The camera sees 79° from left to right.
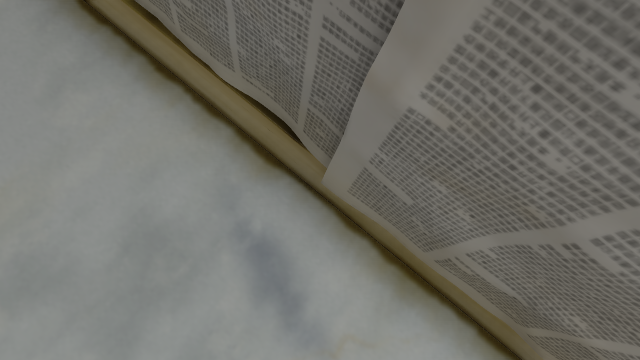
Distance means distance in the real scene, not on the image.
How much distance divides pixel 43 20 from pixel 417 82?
1.138 ft

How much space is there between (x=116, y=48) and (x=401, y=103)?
0.293 m

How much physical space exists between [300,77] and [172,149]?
0.502ft

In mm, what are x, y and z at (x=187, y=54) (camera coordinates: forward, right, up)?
(262, -90, 85)

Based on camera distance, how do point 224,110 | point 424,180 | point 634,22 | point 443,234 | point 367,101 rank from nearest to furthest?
point 634,22 → point 367,101 → point 424,180 → point 443,234 → point 224,110

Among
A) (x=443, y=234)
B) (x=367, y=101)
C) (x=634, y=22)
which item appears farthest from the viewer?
(x=443, y=234)

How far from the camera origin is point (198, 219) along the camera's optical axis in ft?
0.930

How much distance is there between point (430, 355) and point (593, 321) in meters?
0.148

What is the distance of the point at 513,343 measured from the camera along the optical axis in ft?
0.879

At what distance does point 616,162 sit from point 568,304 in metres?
0.095

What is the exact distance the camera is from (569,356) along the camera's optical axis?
194 millimetres

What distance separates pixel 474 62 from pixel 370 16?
1.94 inches

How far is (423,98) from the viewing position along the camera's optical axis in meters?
0.108

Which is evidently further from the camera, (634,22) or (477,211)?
(477,211)

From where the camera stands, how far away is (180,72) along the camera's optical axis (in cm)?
30.1

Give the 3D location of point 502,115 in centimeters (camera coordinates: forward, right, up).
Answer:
(9.5, 4.5, 1.6)

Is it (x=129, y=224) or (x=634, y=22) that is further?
(x=129, y=224)

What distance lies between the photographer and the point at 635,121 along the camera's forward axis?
0.075m

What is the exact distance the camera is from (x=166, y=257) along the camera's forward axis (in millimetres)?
272

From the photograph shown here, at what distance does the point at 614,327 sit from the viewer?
14.0 cm

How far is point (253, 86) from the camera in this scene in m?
0.239

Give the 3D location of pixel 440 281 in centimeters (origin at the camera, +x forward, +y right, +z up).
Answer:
(27.1, 8.5, -7.1)

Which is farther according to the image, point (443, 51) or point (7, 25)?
point (7, 25)
